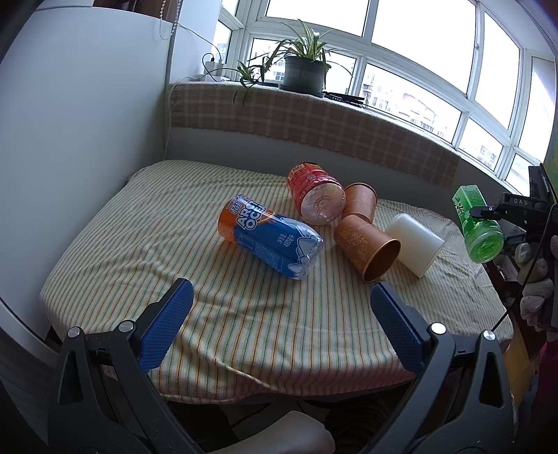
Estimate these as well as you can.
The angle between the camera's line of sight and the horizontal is 37°.
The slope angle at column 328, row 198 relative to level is 86°.
